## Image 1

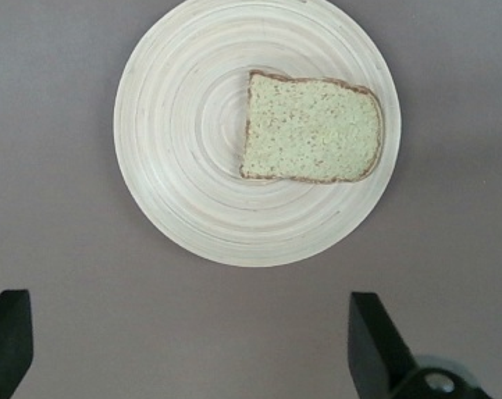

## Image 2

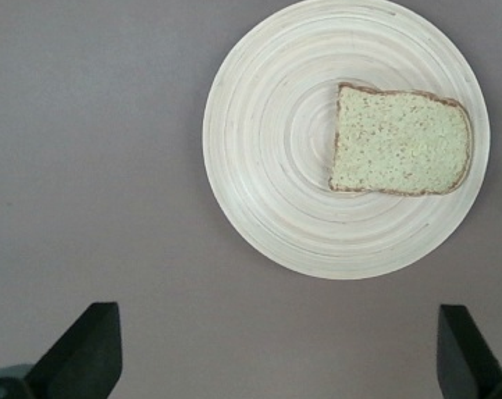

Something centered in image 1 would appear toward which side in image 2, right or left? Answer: right
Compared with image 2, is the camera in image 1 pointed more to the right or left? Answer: right
